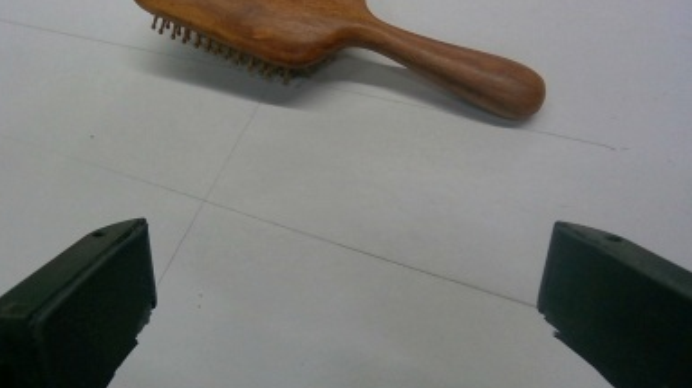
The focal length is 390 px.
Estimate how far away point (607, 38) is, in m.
0.22
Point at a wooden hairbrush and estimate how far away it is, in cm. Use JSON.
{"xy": [279, 33], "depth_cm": 20.6}
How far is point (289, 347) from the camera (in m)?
0.17
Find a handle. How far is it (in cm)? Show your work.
Position in the image: (488, 80)
Edge pixels: (362, 31), (542, 102)
Size in pixels = sqrt((542 - 362)^2 + (102 - 31)^2) = 193 px
Physical size ≈ 10.0 cm
Depth = focal length * physical size / size in pixels = 390 * 10.0 / 193 = 20.2 cm
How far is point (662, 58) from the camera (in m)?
0.21
